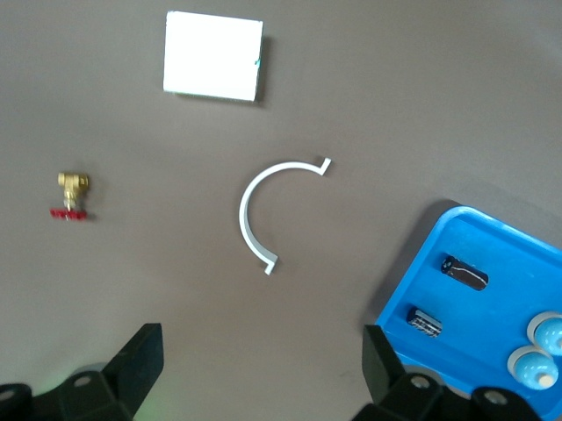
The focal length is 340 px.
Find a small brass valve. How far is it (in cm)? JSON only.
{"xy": [70, 195], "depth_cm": 53.5}
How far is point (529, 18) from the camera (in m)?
0.45
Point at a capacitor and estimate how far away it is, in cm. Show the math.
Pixel: (464, 271)
Endpoints: (443, 262), (486, 284)
Size in the image = sqrt((486 - 443)^2 + (284 - 262)^2) = 48 px
Real size ≈ 6.8 cm
Distance from the camera = focal length * real size / size in the image = 340 * 6.8 / 48 = 48.2 cm
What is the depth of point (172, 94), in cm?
50.8
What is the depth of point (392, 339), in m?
0.56
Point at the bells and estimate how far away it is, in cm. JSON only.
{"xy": [549, 333], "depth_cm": 50.5}
